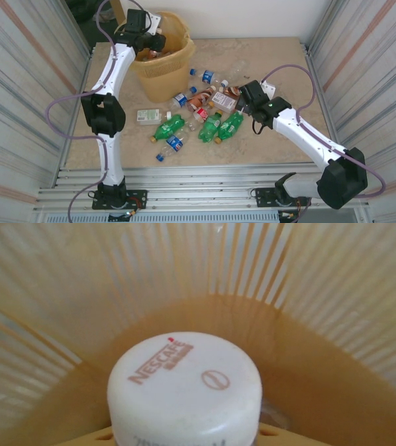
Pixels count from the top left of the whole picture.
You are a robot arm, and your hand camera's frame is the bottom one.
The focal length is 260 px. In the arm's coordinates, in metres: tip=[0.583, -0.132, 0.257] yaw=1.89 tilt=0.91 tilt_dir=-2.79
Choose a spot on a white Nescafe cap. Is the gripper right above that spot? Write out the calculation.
White Nescafe cap: pixel (184, 396)
Spot straight below the gripper: (185, 432)
Gap right in the image ≈ 0.001 m
Gap up in the image ≈ 0.004 m
Image right, in the arm's axes = (cos(yaw), sin(yaw)) = (cos(1.89), sin(1.89)) = (-0.314, 0.949)
Image up, in the arm's axes = (-sin(yaw), cos(yaw)) = (-0.949, -0.314)
Move = gap right · image right + gap up · image up = 0.001 · (-0.314, 0.949) + 0.004 · (-0.949, -0.314) = (-0.004, 0.000) m
New position = tip + move = (0.583, -0.132) + (-0.004, 0.000) = (0.579, -0.132) m
Distance to move = √((-0.004)² + 0.000²) = 0.004 m
Lined up (within 0.02 m)? 0.004 < 0.02, so yes
